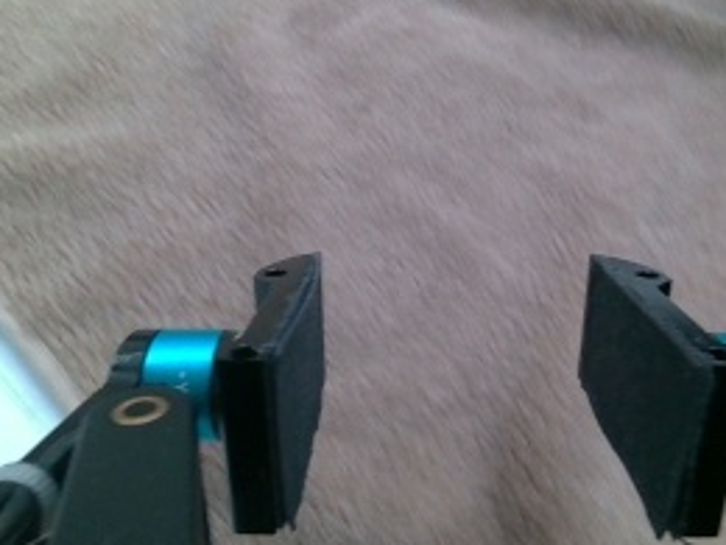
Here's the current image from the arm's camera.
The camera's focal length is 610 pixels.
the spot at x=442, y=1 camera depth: 11 in
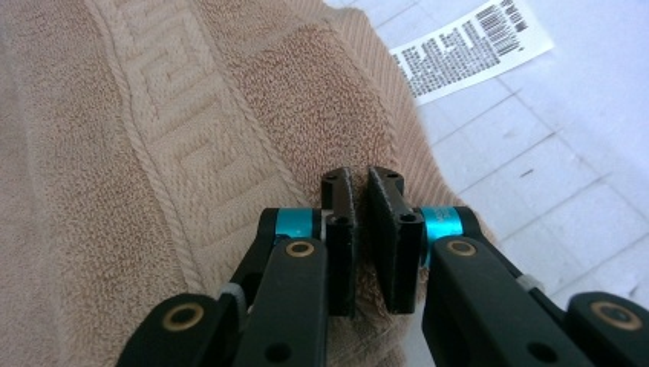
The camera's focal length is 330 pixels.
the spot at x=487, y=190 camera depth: 4 in
